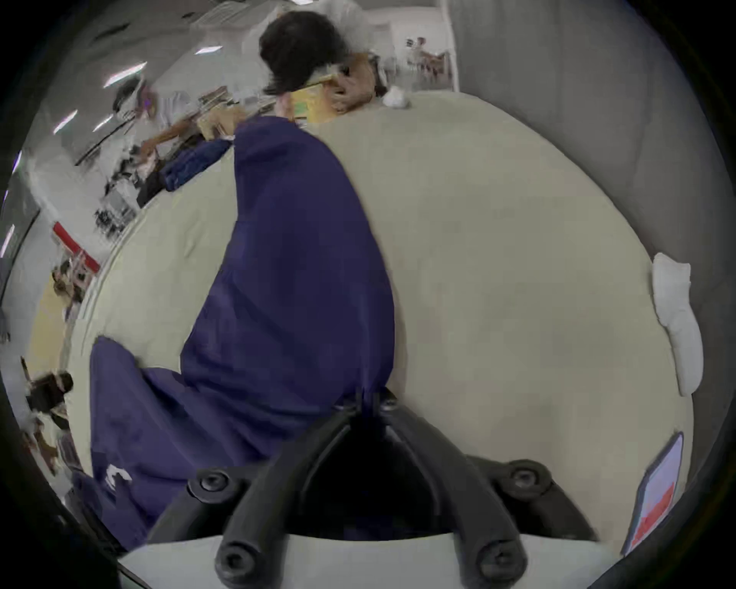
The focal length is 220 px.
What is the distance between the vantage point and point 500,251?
126mm

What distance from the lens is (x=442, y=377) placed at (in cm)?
10.0

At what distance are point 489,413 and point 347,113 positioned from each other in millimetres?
519

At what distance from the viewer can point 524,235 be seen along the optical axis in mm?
128

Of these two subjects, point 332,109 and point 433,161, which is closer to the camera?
point 433,161

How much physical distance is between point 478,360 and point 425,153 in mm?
213

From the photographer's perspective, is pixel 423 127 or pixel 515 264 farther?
pixel 423 127

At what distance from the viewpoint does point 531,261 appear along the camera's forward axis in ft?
0.39

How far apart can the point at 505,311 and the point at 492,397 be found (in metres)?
0.05

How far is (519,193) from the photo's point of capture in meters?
0.15

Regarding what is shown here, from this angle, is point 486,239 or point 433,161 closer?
point 486,239

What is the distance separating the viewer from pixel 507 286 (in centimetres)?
11.4

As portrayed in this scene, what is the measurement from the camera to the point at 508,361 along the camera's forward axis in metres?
0.10

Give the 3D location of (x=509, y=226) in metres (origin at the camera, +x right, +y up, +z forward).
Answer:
(0.104, 0.050, 0.134)

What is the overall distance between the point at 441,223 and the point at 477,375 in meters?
0.10

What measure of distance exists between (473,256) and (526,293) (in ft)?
0.13

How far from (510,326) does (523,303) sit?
0.059ft

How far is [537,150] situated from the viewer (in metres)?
0.18

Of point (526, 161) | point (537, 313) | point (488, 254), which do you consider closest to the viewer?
point (537, 313)

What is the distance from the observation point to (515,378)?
0.09 meters

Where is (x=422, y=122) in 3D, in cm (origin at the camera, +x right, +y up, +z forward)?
(8.0, 25.4, 25.0)

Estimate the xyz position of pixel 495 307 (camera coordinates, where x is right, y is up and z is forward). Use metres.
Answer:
(0.072, -0.007, 0.110)

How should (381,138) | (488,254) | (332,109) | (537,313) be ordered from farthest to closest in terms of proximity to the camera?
1. (332,109)
2. (381,138)
3. (488,254)
4. (537,313)
